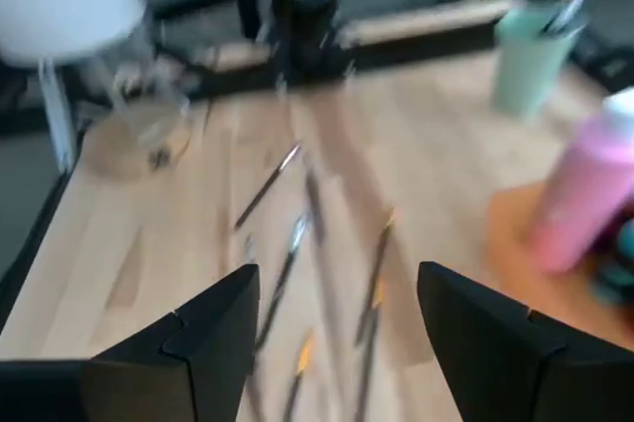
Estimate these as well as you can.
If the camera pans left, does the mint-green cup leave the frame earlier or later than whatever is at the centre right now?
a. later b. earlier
b. earlier

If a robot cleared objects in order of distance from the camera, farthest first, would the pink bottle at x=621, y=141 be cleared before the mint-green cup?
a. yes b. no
b. no

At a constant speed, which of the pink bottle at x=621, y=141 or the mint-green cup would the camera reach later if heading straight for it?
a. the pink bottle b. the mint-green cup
b. the mint-green cup

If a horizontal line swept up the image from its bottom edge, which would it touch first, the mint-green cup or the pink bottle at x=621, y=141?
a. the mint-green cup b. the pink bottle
b. the pink bottle

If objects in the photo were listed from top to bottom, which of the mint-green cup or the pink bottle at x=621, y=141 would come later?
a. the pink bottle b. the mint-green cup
a. the pink bottle

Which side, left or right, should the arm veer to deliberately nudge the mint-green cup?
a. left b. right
b. right

